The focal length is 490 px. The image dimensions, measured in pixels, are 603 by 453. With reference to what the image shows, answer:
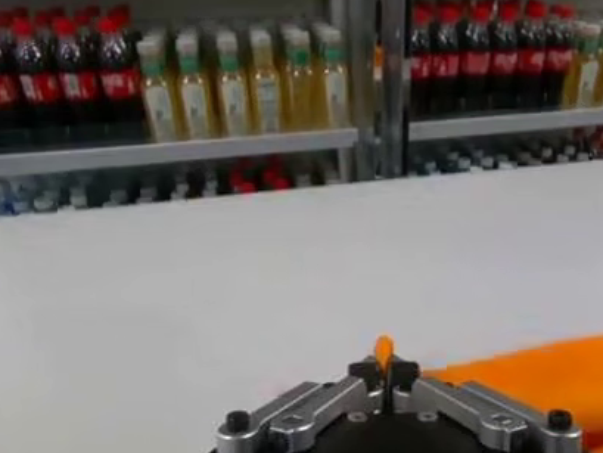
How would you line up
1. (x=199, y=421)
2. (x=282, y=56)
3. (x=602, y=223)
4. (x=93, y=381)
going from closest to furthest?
(x=199, y=421), (x=93, y=381), (x=602, y=223), (x=282, y=56)

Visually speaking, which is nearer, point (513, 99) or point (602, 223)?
point (602, 223)

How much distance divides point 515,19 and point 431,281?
940 millimetres

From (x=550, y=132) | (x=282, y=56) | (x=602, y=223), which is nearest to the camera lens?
(x=602, y=223)

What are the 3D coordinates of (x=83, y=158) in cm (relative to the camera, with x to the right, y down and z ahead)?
(-42.7, -13.2, 101.7)

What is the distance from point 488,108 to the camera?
1.126 metres

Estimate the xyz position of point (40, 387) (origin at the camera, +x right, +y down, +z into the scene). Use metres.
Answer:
(-0.154, 0.096, 0.299)

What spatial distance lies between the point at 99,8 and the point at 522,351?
4.127ft

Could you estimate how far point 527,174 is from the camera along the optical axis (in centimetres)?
56.6

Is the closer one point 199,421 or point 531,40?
point 199,421

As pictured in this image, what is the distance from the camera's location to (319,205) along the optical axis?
51.3cm

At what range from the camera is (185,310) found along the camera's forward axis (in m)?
0.361

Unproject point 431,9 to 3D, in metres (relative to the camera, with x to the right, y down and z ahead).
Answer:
(0.299, -0.494, 1.108)

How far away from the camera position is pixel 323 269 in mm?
399

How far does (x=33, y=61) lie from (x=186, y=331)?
836 millimetres

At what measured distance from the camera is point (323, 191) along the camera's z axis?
0.549 meters

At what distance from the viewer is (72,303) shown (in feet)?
1.243

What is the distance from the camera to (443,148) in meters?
1.322

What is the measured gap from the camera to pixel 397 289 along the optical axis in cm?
36.6

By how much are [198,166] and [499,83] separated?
2.506 feet

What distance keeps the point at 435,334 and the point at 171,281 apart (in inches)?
8.30

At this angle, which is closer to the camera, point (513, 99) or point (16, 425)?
point (16, 425)

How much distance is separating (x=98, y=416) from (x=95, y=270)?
171 millimetres
